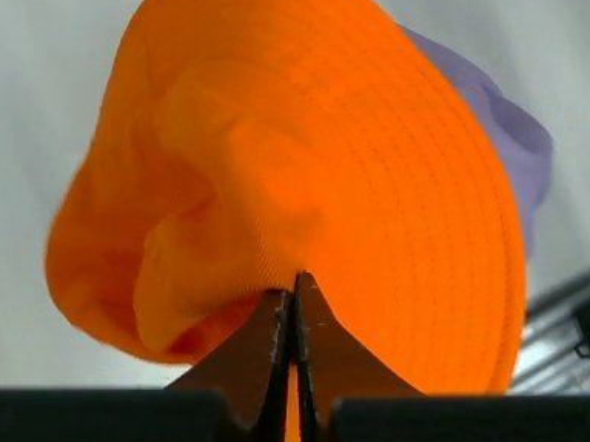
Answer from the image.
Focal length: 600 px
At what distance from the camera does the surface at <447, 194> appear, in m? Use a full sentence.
The distance from the camera to the surface at <447, 194> is 0.193m.

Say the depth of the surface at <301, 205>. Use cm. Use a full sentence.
Relative to the camera, the surface at <301, 205> sits at a depth of 16.4cm.

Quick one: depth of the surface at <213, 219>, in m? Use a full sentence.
The surface at <213, 219> is at a depth of 0.166m.

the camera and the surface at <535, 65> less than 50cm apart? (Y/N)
N.

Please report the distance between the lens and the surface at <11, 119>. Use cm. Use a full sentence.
The camera is separated from the surface at <11, 119> by 50.6cm.

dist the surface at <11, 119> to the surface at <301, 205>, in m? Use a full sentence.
The direct distance between the surface at <11, 119> and the surface at <301, 205> works out to 0.427m.

